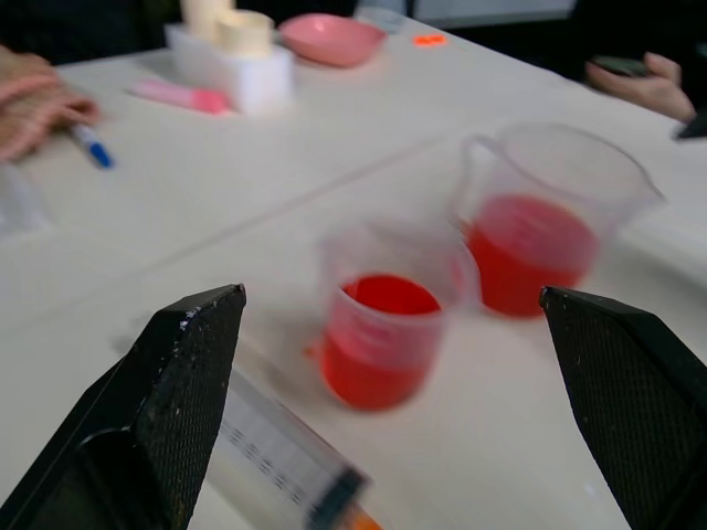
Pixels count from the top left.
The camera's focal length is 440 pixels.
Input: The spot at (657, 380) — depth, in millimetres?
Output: Approx. 65 millimetres.
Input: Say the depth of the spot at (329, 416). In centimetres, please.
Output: Approx. 25.5 centimetres.
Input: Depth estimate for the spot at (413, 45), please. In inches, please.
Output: Approx. 31.1 inches.
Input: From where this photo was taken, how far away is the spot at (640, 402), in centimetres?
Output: Approx. 6.8 centimetres.
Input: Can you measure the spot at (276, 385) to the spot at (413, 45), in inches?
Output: Approx. 28.7 inches.
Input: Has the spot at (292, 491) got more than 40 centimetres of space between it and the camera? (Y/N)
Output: N.
